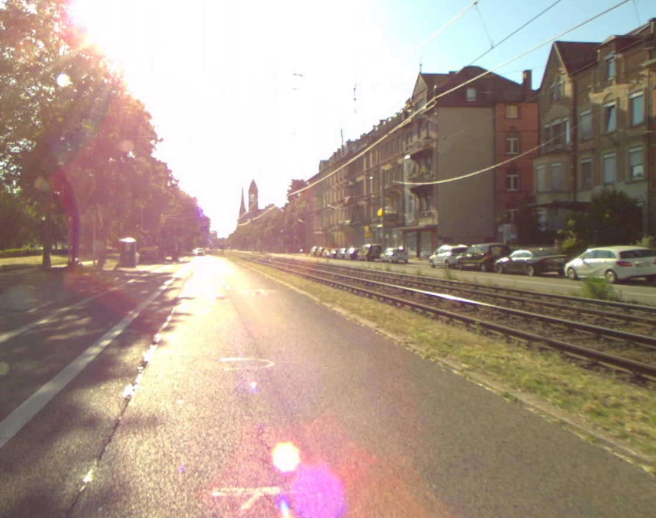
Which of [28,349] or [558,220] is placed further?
[558,220]

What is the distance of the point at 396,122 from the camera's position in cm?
6738

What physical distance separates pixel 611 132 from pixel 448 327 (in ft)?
121

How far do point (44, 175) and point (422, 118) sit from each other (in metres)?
40.0

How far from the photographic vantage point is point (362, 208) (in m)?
80.9

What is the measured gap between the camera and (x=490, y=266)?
36.7 m

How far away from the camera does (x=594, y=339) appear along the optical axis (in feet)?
32.7

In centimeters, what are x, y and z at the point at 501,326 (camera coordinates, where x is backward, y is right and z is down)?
(-1181, 329, 134)

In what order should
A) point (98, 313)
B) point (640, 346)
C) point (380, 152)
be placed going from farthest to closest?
point (380, 152) → point (98, 313) → point (640, 346)

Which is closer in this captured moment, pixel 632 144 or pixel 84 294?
pixel 84 294

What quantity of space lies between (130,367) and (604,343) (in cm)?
747

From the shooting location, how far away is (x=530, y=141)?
56.5 metres

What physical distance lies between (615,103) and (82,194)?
3690cm

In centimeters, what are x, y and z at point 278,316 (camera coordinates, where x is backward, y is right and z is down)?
(-1207, -120, 129)

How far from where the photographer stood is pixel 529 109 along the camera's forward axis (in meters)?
56.4

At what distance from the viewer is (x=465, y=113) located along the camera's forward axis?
5541 centimetres

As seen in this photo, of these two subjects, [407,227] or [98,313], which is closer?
[98,313]

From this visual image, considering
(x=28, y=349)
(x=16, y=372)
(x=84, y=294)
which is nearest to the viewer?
(x=16, y=372)

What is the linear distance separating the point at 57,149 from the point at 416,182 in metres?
38.1

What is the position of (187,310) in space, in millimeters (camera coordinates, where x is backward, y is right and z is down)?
(-13362, -3670, 1333)

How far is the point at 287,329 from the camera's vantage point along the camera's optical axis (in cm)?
1018

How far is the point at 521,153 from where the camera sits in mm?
56404

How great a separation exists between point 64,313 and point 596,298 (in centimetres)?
1427
